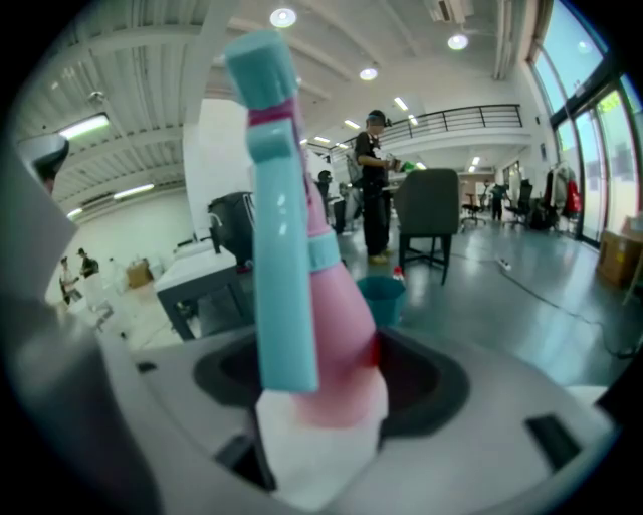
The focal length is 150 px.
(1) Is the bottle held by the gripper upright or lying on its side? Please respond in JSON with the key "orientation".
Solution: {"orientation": "upright"}
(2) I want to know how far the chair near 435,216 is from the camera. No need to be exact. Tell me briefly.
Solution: Measured from the camera, the chair near 435,216 is 0.8 m away.
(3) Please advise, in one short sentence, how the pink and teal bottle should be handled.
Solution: Grip the bottle firmly around its pink body and avoid squeezing the teal lever.
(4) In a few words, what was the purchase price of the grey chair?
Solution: The photo cannot show that.
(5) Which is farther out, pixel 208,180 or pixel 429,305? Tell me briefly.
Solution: Of the pair pixel 208,180 and pixel 429,305, the one farther out is pixel 208,180.
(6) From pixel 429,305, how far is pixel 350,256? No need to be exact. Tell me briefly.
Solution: As the crow flies, pixel 429,305 to pixel 350,256 is 1.3 m.
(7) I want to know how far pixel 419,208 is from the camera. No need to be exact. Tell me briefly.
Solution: From the viewpoint of this photo, pixel 419,208 is 0.8 m away.
